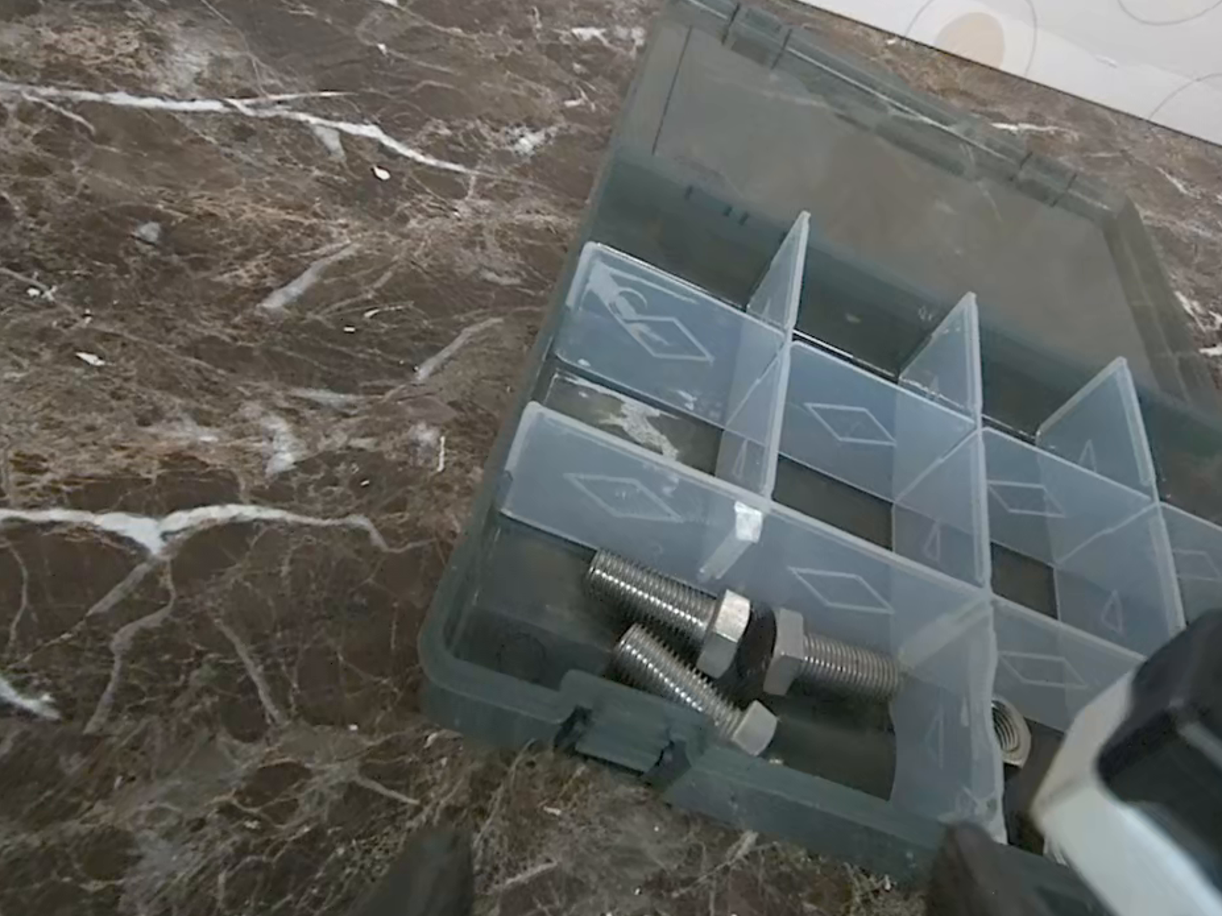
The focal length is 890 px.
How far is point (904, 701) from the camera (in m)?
0.285
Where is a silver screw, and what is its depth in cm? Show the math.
Location: (647, 660)
Opposite edges: (619, 641), (768, 740)
Apparent size = √((768 − 619)² + (740 − 641)²) = 179 px
Actual size ≈ 4.9 cm
Depth = focal length × actual size ÷ apparent size = 890 × 4.9 ÷ 179 = 24.4 cm
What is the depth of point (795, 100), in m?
0.481
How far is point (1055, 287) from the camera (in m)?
0.476
